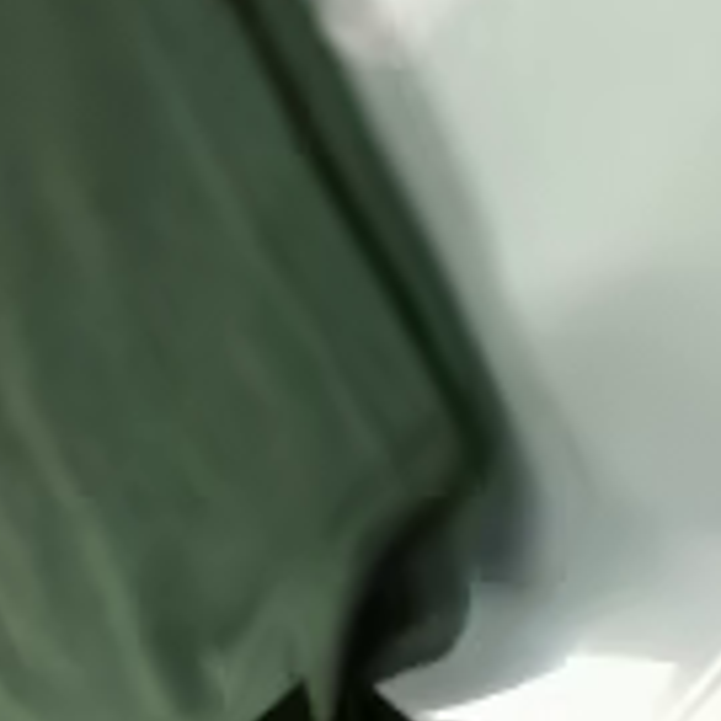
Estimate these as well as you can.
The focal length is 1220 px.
line length the point at [488, 98] to the point at [702, 659] (mm): 79
the point at [552, 109] depth (mm): 147
lens-to-point at [584, 285] distance (mm): 154
